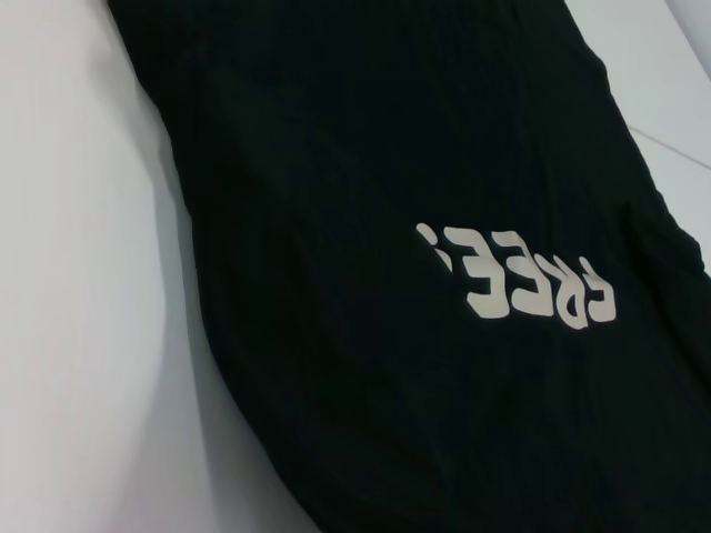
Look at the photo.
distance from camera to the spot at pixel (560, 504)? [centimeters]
roughly 30.5 cm
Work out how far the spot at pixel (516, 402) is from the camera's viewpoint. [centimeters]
roughly 31.7 cm
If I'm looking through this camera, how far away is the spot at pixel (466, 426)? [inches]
roughly 11.2 in
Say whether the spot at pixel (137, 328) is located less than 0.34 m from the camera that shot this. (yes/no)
yes
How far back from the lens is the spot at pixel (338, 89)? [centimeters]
roughly 34.5 cm
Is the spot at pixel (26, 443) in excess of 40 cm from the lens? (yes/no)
no
